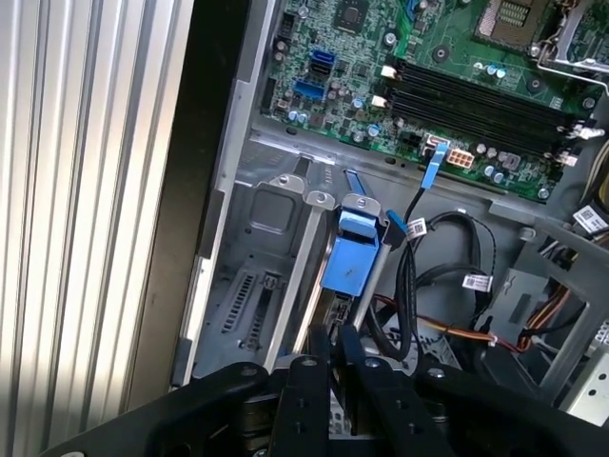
- pixel (445, 70) distance from lens: 28.3 centimetres
- farther of pixel (163, 237) and pixel (535, 329): pixel (535, 329)
- measured depth of pixel (196, 76): 14.2 centimetres
- 3D distance between pixel (456, 44) and pixel (535, 329): 22.9 centimetres
- extra depth of pixel (100, 97) over pixel (456, 44): 4.5 centimetres
